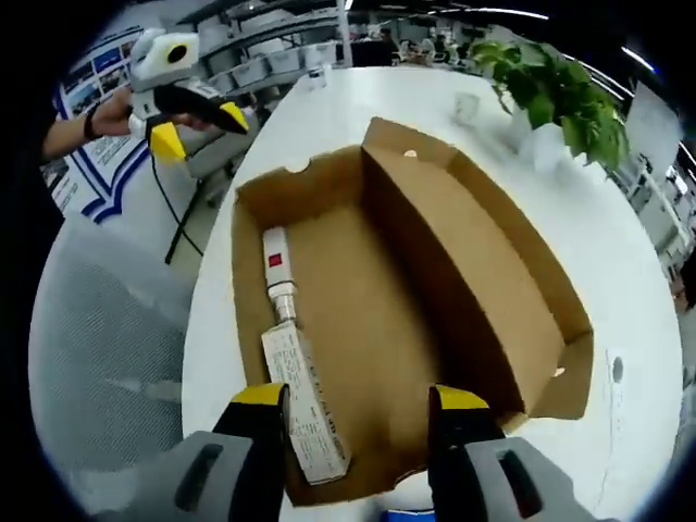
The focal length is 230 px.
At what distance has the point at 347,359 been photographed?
8.15 inches

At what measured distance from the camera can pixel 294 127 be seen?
46.6cm

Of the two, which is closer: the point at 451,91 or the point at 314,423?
the point at 314,423

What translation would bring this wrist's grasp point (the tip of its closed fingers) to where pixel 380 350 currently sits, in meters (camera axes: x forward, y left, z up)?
(0.082, -0.009, -0.012)

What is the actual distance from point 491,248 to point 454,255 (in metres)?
0.075

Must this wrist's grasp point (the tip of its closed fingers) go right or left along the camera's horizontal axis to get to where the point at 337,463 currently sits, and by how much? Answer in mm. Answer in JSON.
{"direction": "left", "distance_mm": 25}

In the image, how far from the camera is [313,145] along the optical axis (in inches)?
15.92

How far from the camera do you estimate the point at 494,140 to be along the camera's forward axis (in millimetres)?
403

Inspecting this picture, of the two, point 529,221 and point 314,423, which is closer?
point 314,423

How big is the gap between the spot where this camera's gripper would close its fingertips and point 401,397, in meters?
0.083

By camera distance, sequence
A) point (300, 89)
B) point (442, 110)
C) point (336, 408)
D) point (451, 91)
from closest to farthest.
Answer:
point (336, 408), point (442, 110), point (451, 91), point (300, 89)

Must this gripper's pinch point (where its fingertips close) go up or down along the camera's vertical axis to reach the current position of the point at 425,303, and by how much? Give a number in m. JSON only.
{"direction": "up", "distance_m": 0.031}

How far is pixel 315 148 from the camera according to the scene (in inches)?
15.61

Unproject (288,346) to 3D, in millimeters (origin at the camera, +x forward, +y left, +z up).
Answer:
(154, 50, -48)

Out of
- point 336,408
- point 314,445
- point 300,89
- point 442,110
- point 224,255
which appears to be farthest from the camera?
point 300,89

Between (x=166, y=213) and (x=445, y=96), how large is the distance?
1.855 m

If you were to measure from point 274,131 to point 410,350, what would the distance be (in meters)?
0.583

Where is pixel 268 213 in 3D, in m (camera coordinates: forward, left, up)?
(0.257, 0.110, 0.080)

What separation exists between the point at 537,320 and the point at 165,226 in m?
1.956

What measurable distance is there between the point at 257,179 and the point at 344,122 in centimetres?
36.4

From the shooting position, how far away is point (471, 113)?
410mm

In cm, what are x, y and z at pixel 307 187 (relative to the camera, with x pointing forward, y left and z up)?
(25.0, 6.0, 10.8)

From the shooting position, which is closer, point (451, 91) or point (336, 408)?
point (336, 408)

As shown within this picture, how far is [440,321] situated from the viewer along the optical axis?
200 millimetres

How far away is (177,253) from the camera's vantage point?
1.319 m

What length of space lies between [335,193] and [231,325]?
0.204 meters

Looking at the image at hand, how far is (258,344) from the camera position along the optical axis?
6.19 inches
